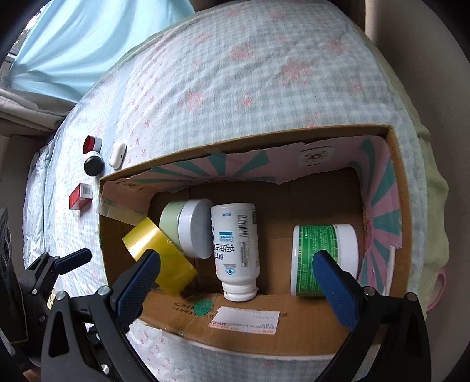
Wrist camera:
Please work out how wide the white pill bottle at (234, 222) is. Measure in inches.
~1.8 inches
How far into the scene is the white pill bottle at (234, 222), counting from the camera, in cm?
~17.5 centimeters
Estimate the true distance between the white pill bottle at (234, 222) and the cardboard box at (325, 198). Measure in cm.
~10.4 centimeters
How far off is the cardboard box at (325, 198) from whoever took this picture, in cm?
~18.2 centimeters
